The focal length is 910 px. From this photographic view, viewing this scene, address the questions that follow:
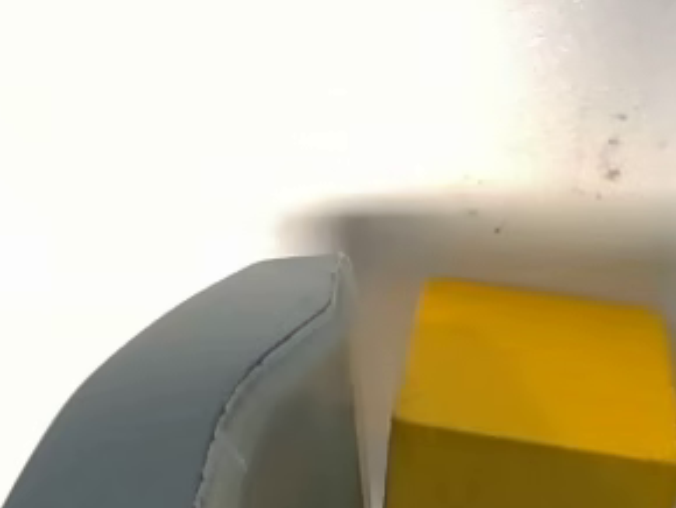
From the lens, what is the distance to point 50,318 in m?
0.179

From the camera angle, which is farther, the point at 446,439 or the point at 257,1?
the point at 257,1

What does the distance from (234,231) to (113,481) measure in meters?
0.083

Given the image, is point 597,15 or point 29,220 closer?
point 597,15

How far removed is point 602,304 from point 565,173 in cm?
2.4

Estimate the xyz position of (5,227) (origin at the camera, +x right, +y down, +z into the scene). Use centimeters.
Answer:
(-6.2, -0.5, 17.1)

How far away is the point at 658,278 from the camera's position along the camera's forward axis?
0.486 feet

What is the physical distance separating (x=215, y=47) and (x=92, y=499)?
85mm

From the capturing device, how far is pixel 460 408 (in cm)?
12.1

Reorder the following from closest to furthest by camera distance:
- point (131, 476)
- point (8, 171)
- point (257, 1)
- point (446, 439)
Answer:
1. point (131, 476)
2. point (446, 439)
3. point (257, 1)
4. point (8, 171)

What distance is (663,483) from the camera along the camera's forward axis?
4.51 inches

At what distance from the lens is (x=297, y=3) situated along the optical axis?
0.140 metres

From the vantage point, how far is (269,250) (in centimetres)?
16.1

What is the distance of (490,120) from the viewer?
0.142 m

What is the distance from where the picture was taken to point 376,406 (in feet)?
0.559

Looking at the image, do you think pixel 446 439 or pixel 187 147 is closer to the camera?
pixel 446 439

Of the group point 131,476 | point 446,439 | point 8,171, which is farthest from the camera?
point 8,171

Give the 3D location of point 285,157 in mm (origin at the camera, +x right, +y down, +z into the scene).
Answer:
(-9, -16, 152)

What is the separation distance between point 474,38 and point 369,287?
4.7 centimetres

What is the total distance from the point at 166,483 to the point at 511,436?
0.052 meters

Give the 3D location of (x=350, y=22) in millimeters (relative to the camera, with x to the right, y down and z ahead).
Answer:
(2, -34, 139)

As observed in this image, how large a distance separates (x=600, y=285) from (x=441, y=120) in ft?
0.126

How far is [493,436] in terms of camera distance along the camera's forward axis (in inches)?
4.57
